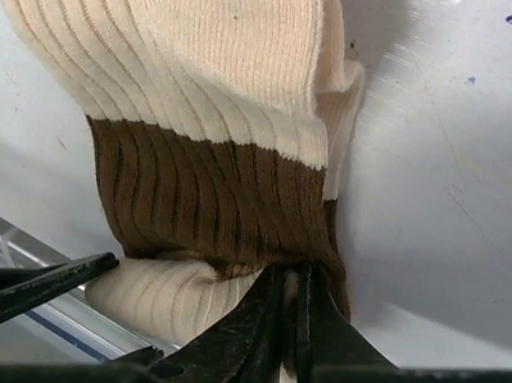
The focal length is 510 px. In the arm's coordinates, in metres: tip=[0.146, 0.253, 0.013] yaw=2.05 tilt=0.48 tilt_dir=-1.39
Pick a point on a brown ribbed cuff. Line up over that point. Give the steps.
Brown ribbed cuff: at (238, 206)
Spot straight below the gripper: (305, 259)
Gap right in the image ≈ -0.015 m
Gap up in the image ≈ 0.023 m
Image right, in the arm's axes = (cos(yaw), sin(yaw)) = (cos(2.05), sin(2.05)) = (-0.461, 0.887)
Image up, in the arm's axes = (-sin(yaw), cos(yaw)) = (-0.887, -0.461)
Move = gap right × image right + gap up × image up = -0.015 × (-0.461, 0.887) + 0.023 × (-0.887, -0.461) = (-0.013, -0.024) m
New position = tip + move = (0.146, 0.253) + (-0.013, -0.024) = (0.133, 0.229) m
Distance to move = √((-0.013)² + (-0.024)²) = 0.027 m
Lined up already (within 0.02 m)? 0.027 ≥ 0.02, so no
